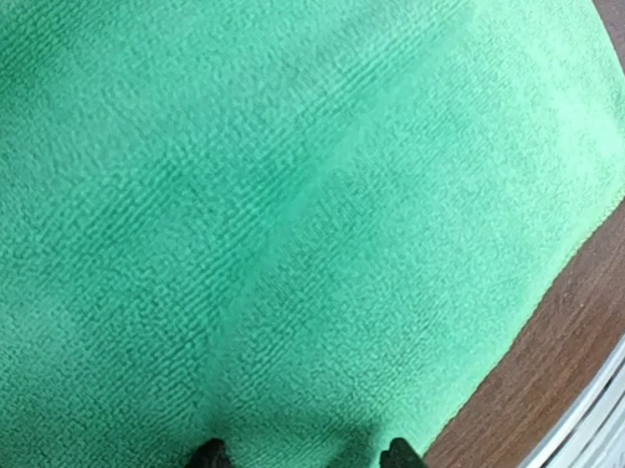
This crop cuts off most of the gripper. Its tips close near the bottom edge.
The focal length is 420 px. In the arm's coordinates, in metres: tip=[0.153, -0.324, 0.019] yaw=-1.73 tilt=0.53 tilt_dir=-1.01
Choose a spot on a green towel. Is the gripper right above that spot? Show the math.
Green towel: pixel (250, 189)
Spot straight below the gripper: (305, 458)
Offset right in the picture ≈ -0.013 m
Offset up in the picture ≈ 0.064 m
Picture right, in the arm's axes = (cos(yaw), sin(yaw)) = (cos(-1.73), sin(-1.73)) = (-0.159, -0.987)
Picture up, in the arm's axes = (-sin(yaw), cos(yaw)) = (0.987, -0.159)
Move = offset right × picture right + offset up × picture up = -0.013 × (-0.159, -0.987) + 0.064 × (0.987, -0.159) = (0.065, 0.003) m
New position = tip + move = (0.153, -0.324) + (0.065, 0.003) = (0.218, -0.321) m
Length of the move = √(0.065² + 0.003²) = 0.065 m
Lined up (within 0.02 m)? 0.065 ≥ 0.02, so no
